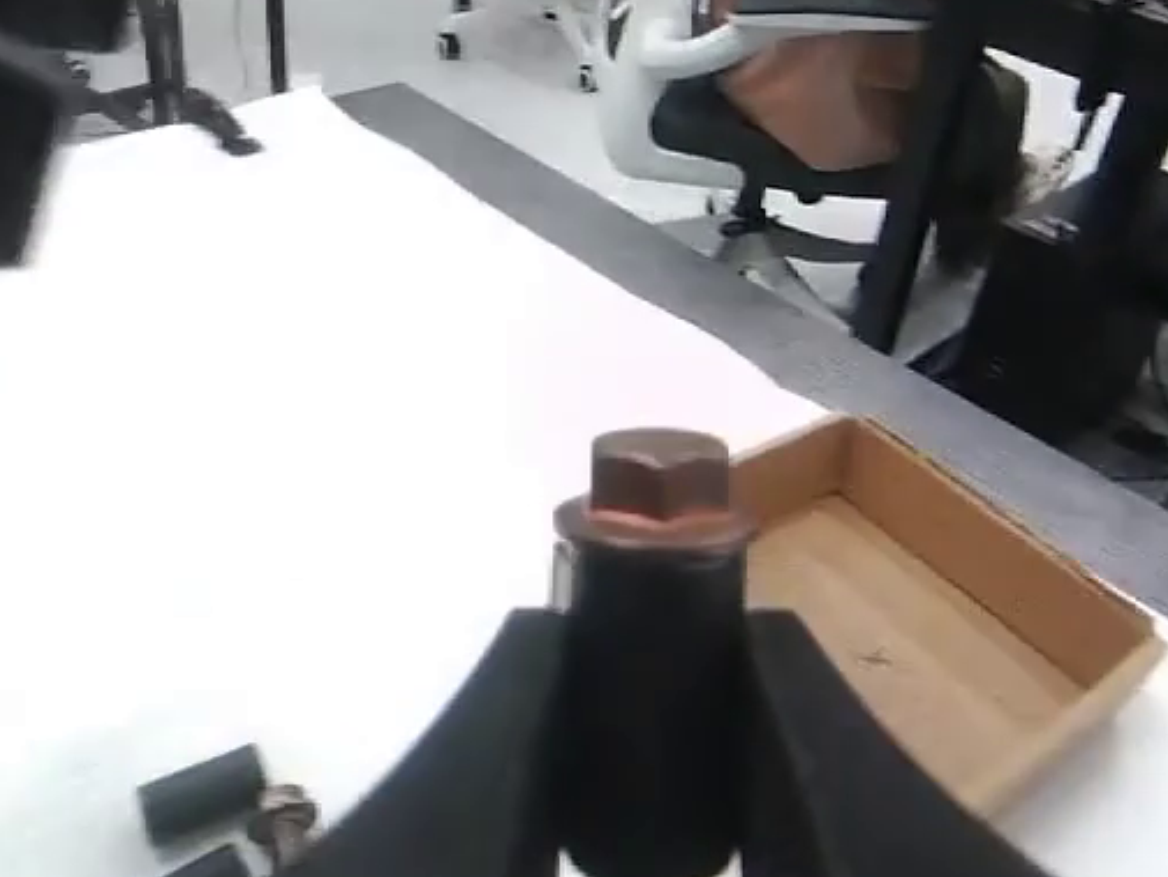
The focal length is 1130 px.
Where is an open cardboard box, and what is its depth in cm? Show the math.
Location: (933, 614)
Endpoints: (770, 444), (1081, 735)
Size in pixels = sqrt((1081 - 770)^2 + (735 - 444)^2) = 426 px
Physical size ≈ 15.9 cm
Distance = focal length * physical size / size in pixels = 1130 * 15.9 / 426 = 42.2 cm
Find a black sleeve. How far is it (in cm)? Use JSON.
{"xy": [648, 686], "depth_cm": 10.5}
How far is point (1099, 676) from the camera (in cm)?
41.1
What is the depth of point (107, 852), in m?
0.329
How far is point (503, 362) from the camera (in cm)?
55.5
